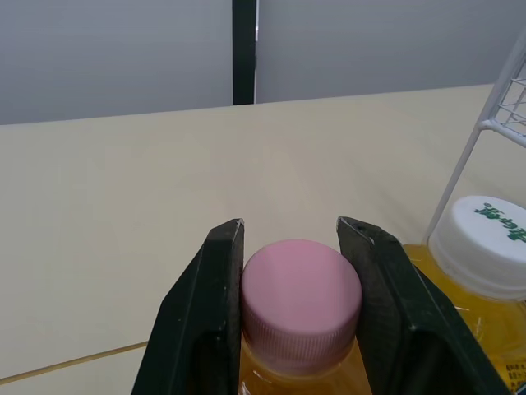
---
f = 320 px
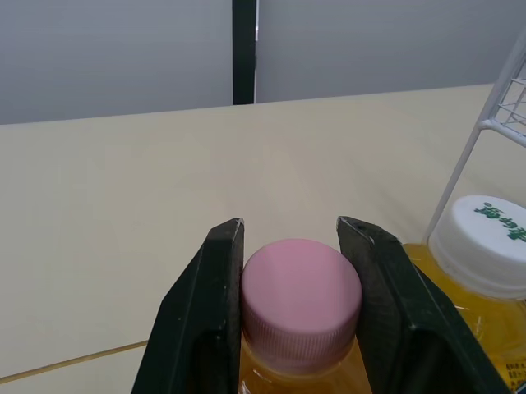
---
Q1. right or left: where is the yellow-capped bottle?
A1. Right.

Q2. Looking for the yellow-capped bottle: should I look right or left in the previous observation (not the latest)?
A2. Right.

